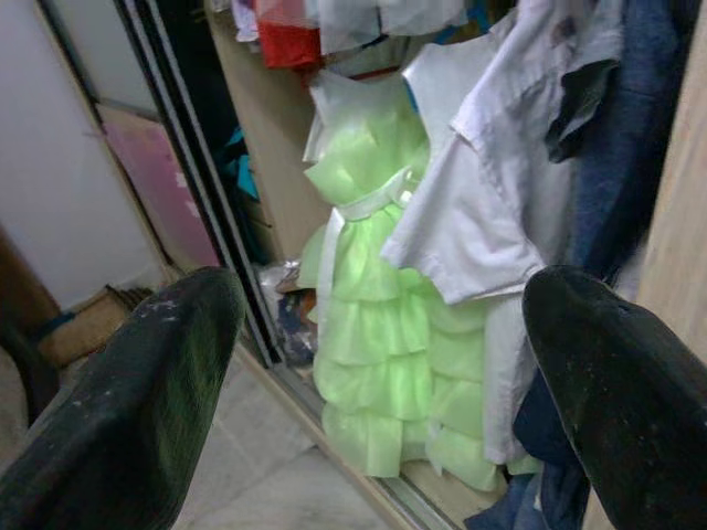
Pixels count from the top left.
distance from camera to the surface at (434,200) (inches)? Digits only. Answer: 18.1
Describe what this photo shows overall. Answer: The photo looks into an open wardrobe where several clothes are hanging, including light green ruffled clothing, white garments and dark blue ones. Two dark gripper fingers reach in from the lower corners. A pale floor and a white wall can be seen to the left.
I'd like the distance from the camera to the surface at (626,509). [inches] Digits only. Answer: 2.6
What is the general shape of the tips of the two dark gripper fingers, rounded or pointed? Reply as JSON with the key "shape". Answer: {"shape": "rounded"}
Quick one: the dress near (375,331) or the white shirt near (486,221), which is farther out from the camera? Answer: dress
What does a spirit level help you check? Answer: Whether a surface is level or upright
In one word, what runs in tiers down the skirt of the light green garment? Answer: Ruffles
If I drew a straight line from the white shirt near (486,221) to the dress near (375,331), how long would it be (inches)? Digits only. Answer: 11.7
